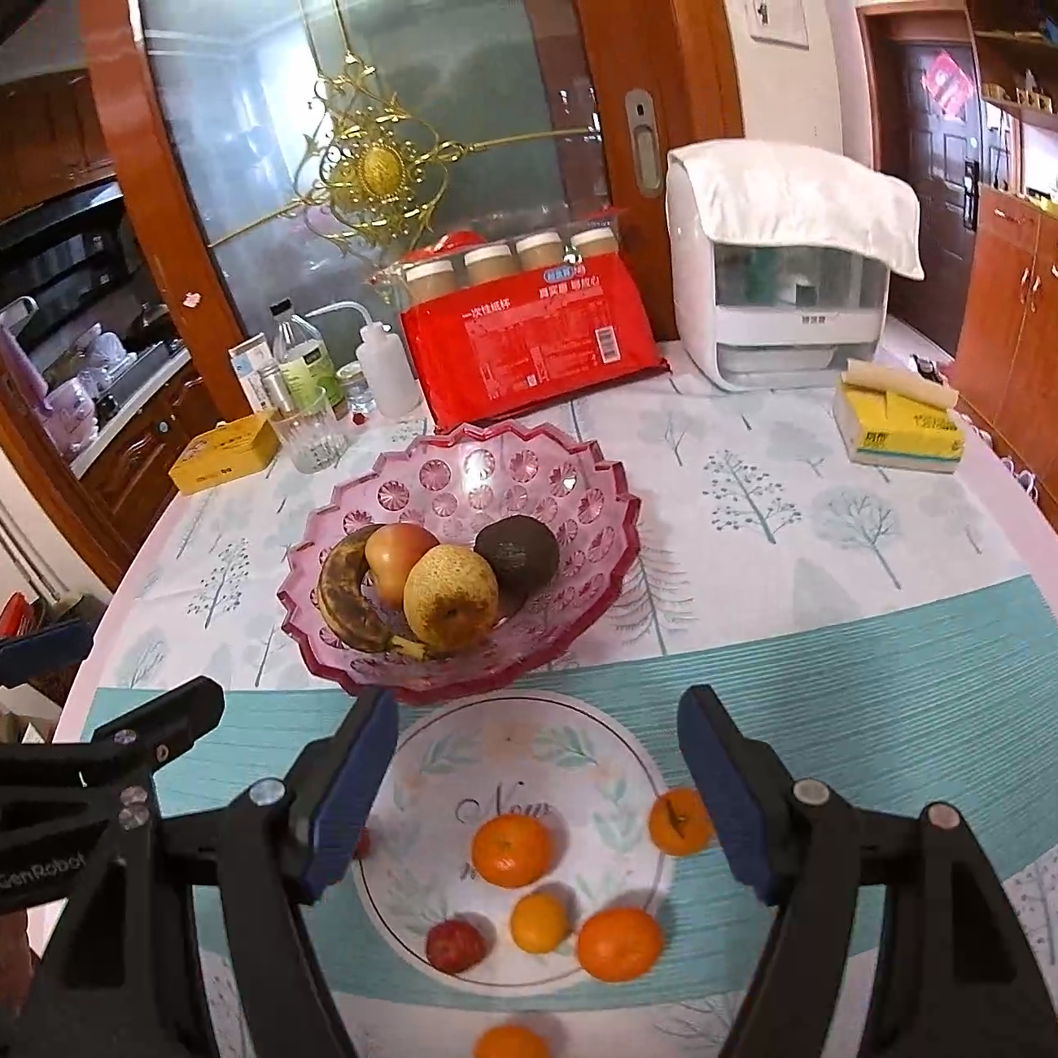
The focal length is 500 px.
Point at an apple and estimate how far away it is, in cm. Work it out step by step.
Location: (393, 548)
Edge pixels: (376, 589), (412, 523)
Span in pixels = √((412 − 376)² + (589 − 523)²) = 75 px
Physical span ≈ 5.6 cm
Depth = focal length × physical span / span in pixels = 500 × 5.6 / 75 = 37.3 cm
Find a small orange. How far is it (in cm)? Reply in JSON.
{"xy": [618, 946], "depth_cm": 18.6}
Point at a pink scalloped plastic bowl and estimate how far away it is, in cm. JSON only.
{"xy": [469, 479], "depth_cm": 45.0}
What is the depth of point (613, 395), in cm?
57.4
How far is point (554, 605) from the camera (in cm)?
35.3
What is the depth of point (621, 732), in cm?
30.2
